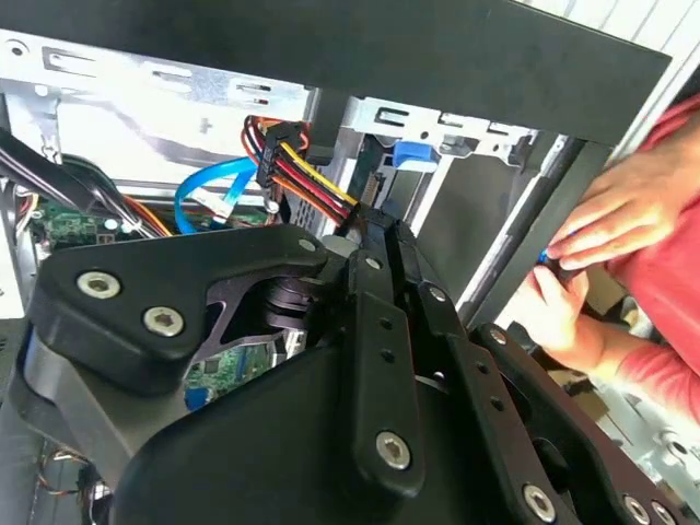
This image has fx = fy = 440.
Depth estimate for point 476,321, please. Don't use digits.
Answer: Two hundred thirty-four millimetres.
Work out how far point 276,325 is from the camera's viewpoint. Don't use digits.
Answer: One hundred eight millimetres.
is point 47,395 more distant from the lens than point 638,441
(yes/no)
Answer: No.
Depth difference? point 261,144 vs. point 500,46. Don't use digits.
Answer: Twenty-three millimetres.
